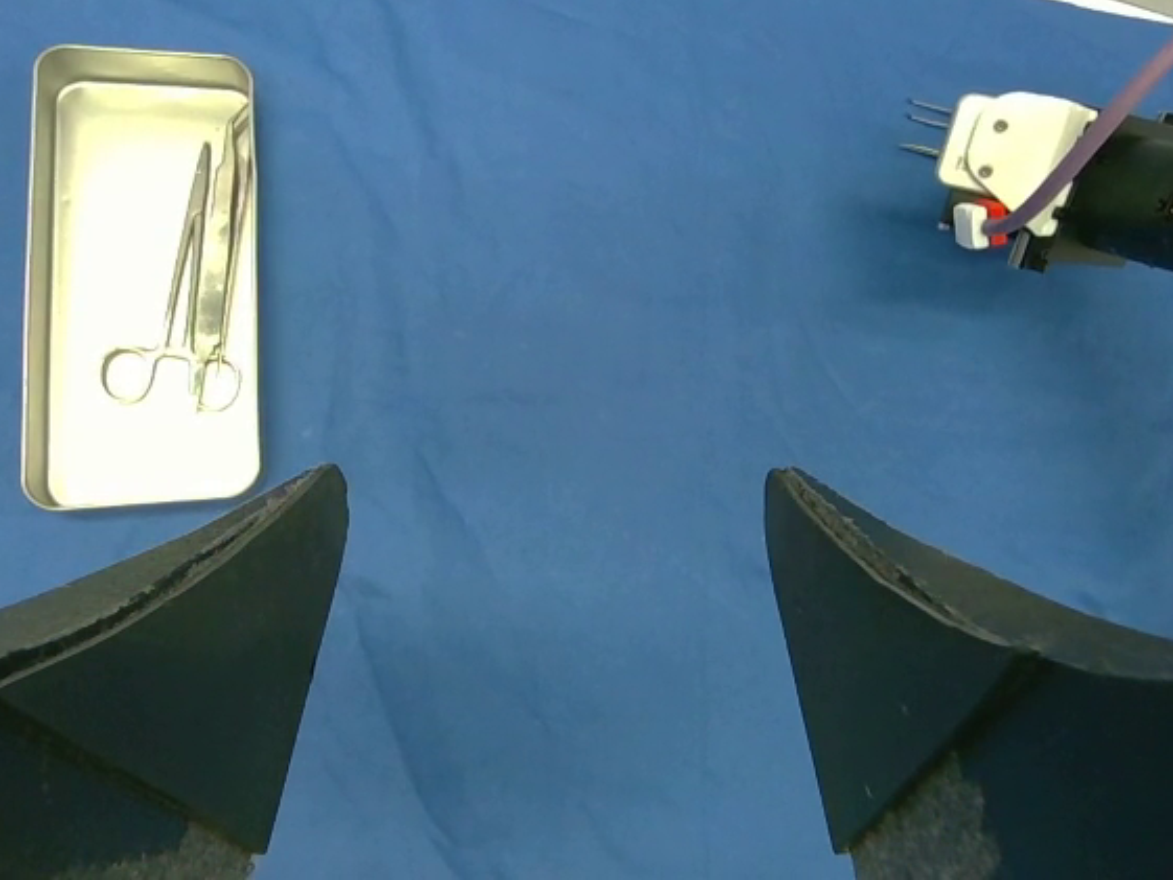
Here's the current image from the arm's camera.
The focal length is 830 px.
Physically, the small pale metal tray at (88,253) is about 210 millimeters in length.
